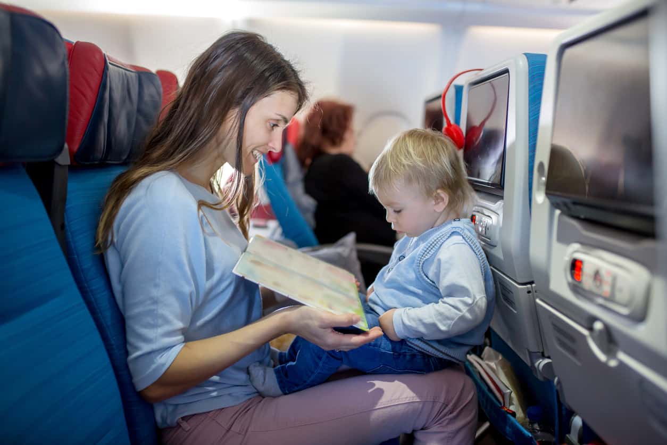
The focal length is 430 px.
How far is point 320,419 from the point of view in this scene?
0.99m

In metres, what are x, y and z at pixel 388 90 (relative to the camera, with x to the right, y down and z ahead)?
(0.54, -1.29, 4.21)

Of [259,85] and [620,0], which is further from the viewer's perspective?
[620,0]

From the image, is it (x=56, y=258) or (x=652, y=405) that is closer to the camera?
(x=652, y=405)

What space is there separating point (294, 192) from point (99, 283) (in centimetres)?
250

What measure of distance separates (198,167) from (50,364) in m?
0.52

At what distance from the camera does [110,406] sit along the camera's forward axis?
0.83 meters

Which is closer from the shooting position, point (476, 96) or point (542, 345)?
point (542, 345)

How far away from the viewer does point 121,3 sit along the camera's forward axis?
3594 mm

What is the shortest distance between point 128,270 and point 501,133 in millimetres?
915

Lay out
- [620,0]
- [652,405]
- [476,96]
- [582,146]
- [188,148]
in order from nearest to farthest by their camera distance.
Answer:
[652,405], [582,146], [188,148], [476,96], [620,0]

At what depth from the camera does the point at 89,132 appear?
2.99 ft

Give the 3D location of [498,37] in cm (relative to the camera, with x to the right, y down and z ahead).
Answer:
(156, -176, 407)

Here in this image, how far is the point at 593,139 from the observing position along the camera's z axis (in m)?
0.67

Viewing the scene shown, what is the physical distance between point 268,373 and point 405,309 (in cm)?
38

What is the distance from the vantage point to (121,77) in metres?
1.04

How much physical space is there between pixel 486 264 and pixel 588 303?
0.43 meters

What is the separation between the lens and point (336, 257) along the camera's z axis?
208cm

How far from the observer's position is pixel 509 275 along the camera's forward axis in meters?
1.06

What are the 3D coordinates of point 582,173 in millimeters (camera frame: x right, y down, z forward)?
(399, -78, 688)

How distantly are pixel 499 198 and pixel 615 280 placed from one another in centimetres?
57

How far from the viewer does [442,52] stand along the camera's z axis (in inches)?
161

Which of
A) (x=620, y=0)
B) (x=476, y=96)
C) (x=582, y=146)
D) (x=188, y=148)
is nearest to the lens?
(x=582, y=146)
